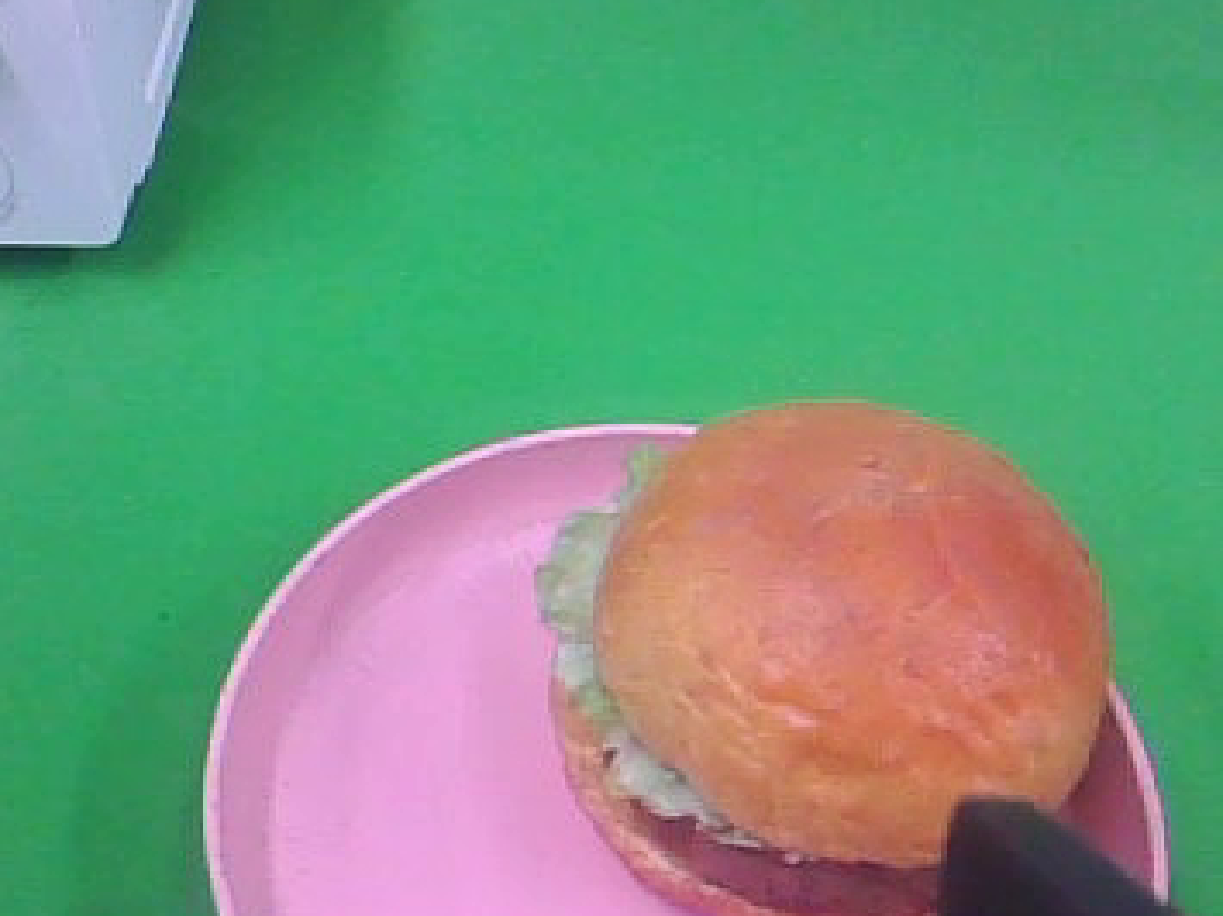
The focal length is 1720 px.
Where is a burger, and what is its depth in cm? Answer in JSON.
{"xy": [825, 621], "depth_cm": 31.9}
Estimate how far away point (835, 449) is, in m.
0.339
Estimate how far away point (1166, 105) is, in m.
0.577
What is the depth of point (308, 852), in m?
0.387
